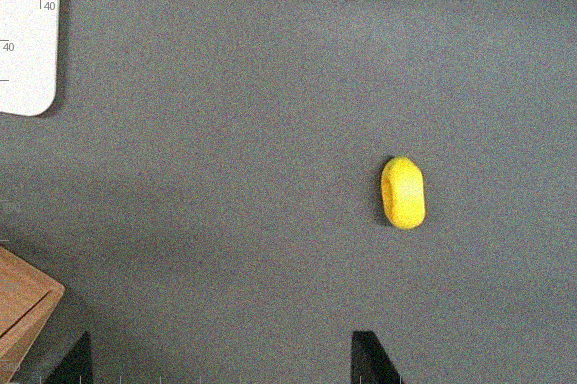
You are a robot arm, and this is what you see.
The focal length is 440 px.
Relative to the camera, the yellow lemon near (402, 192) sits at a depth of 0.497 metres.
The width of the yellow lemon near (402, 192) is 0.049 metres.
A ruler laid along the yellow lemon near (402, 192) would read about 0.085 metres.
